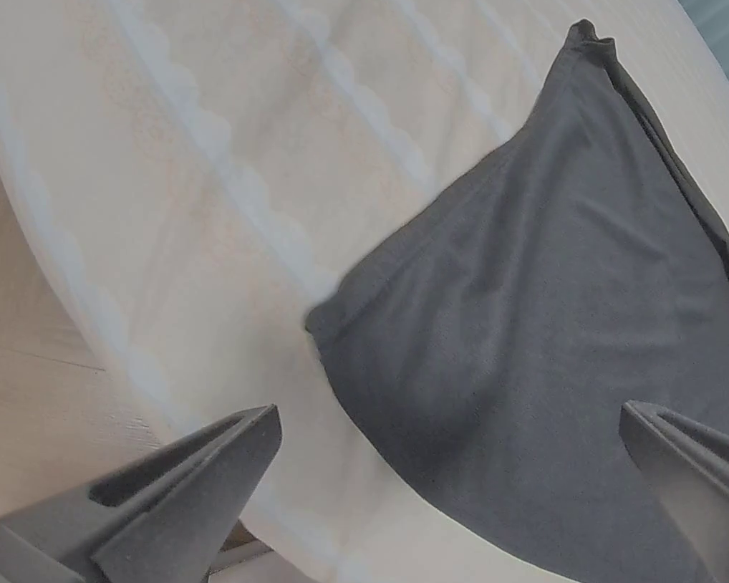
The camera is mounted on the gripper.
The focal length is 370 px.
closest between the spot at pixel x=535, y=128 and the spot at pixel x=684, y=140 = the spot at pixel x=535, y=128
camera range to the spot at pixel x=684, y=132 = 33.5 centimeters
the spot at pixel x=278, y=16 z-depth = 16.2 centimeters
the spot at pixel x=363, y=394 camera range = 14.5 centimeters
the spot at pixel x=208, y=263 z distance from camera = 14.0 centimeters
